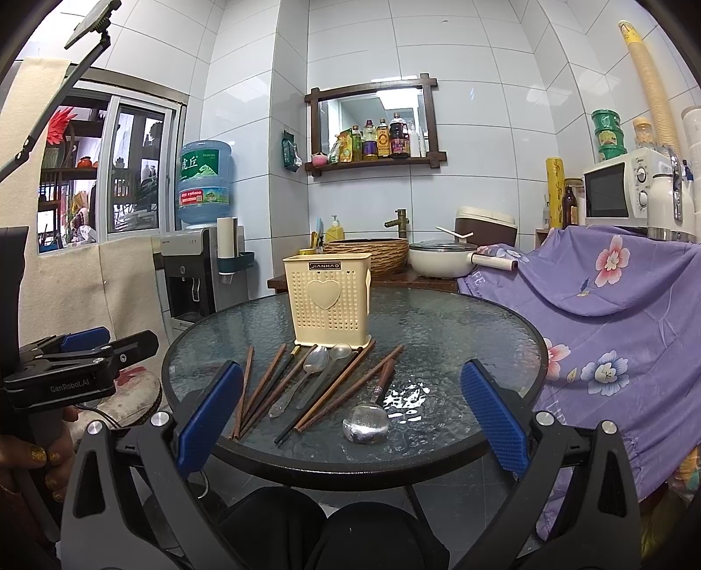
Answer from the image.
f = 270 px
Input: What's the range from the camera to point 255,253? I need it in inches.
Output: about 48.6 in
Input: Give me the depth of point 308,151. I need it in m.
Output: about 1.456 m
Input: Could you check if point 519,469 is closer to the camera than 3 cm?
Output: no
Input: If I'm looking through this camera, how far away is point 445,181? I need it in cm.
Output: about 129.1 cm
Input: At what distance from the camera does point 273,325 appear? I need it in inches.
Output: about 23.0 in
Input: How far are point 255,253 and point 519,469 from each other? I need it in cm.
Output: about 129.7 cm
